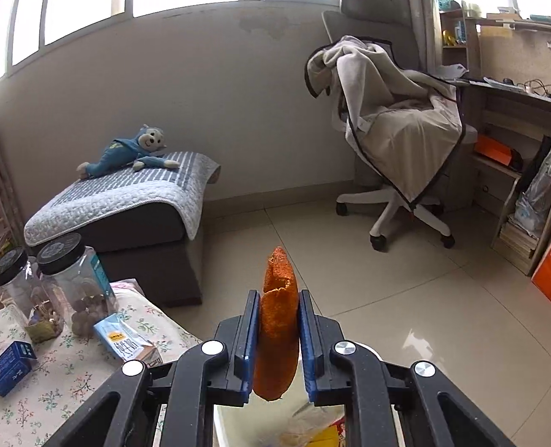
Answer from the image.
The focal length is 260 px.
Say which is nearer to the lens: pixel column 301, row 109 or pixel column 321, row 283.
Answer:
Pixel column 321, row 283
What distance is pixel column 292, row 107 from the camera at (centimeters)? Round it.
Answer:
115 centimetres
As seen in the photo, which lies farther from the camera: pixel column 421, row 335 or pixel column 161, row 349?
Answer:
Pixel column 421, row 335
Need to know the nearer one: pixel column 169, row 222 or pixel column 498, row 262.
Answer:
Pixel column 169, row 222
